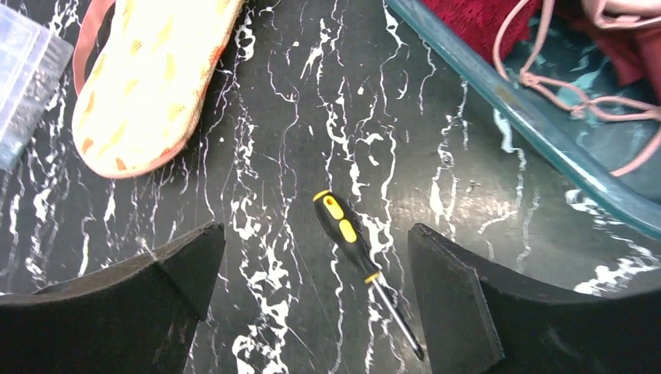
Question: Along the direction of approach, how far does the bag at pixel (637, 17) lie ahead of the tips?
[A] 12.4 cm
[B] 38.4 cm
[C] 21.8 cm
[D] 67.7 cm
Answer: A

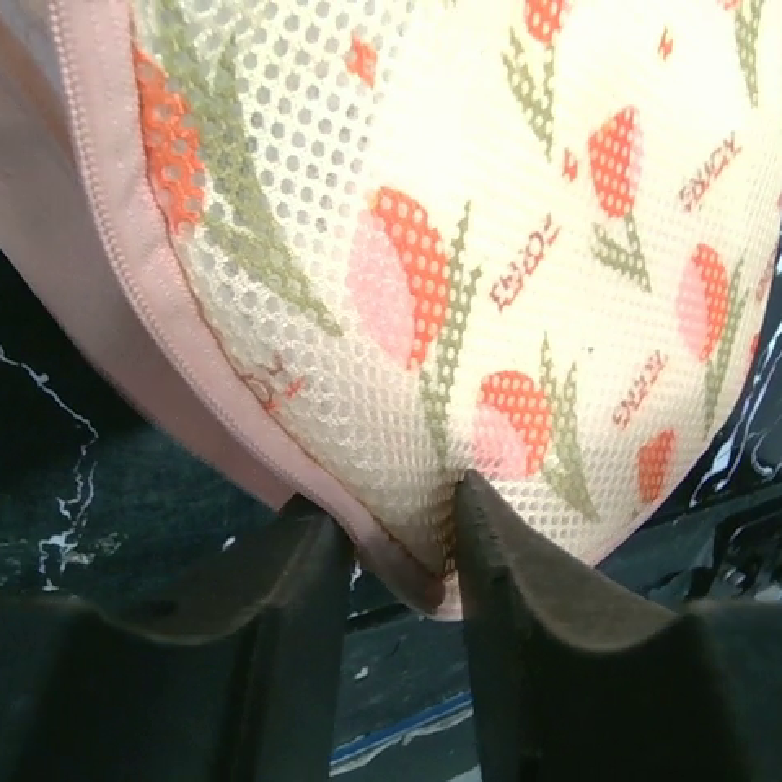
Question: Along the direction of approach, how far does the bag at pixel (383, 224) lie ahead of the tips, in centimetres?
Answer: 1.2 cm

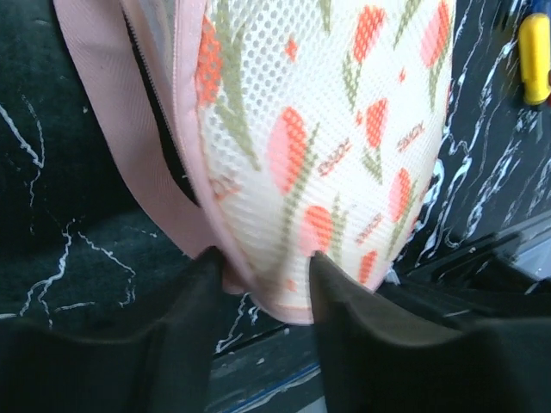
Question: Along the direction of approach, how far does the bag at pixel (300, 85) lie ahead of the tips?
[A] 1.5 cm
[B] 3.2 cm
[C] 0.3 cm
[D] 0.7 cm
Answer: B

